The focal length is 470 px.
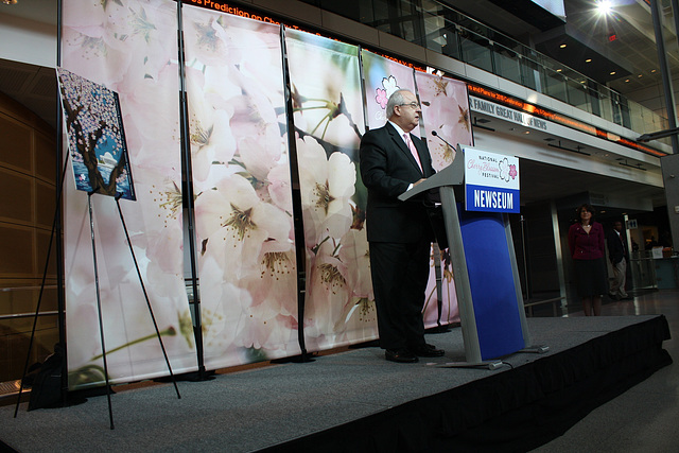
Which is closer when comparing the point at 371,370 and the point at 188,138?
the point at 371,370

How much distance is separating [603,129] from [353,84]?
32.3ft

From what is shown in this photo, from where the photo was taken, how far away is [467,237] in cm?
214

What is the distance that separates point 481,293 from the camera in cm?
213

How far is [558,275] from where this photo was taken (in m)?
15.5

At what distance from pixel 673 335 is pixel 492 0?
4828 millimetres

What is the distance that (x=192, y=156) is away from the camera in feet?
8.89

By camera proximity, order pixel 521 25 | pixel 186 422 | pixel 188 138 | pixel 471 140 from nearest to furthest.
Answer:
pixel 186 422 < pixel 188 138 < pixel 471 140 < pixel 521 25

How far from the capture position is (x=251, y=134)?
9.75 feet

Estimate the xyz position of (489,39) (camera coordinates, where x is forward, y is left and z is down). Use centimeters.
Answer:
(823, -263, -328)

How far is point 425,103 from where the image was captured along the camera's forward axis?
4.29 metres

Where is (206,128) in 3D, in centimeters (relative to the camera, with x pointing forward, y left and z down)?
(279, 79, -58)

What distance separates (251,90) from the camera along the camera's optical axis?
9.96 feet

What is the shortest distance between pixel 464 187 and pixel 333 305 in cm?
145

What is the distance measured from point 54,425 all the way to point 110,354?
60cm

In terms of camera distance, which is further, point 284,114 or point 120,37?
point 284,114

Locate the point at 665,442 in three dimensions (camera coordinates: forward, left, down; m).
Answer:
(1.79, -1.25, 0.83)

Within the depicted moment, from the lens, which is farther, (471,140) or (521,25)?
(521,25)

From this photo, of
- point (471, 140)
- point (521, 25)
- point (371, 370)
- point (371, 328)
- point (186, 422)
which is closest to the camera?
point (186, 422)

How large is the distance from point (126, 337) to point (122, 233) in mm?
524

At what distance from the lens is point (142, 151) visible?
8.36 ft

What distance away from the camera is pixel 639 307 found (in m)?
6.57

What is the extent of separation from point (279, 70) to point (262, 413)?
2.34 meters
